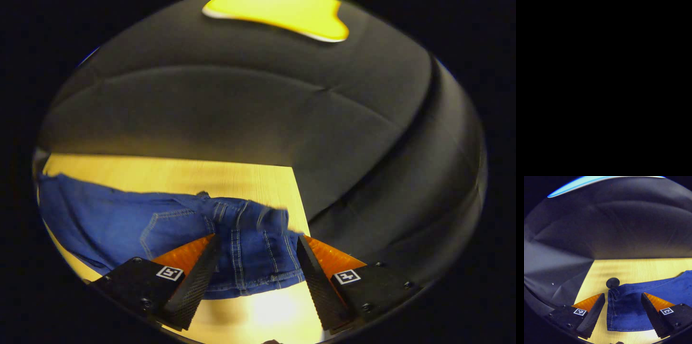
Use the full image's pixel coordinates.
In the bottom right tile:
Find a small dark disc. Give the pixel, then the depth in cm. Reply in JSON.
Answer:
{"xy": [613, 283], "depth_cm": 26.5}

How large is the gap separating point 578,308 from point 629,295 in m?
0.176

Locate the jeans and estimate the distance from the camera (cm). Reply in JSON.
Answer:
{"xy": [683, 288], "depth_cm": 14.1}

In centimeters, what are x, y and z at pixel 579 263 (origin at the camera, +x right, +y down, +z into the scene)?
(-17.3, 2.0, 42.1)

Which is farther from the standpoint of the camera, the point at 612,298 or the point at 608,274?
the point at 608,274

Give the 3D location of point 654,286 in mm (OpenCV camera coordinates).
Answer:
(151, 103, 197)

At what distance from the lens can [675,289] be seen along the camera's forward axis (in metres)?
0.156

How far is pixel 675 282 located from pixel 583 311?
289 millimetres

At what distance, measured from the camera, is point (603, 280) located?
287mm

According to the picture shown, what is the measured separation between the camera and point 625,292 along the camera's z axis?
0.213m

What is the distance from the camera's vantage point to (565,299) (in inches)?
12.94

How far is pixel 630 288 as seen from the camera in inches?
8.58

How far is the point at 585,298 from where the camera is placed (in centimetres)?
24.9

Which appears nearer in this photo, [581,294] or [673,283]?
[673,283]

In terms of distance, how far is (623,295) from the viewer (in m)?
0.211

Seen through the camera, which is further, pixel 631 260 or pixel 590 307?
pixel 631 260

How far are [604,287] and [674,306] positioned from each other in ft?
0.779

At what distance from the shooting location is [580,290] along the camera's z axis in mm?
285

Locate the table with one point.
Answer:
[637, 269]

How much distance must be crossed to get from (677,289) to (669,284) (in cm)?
3.9
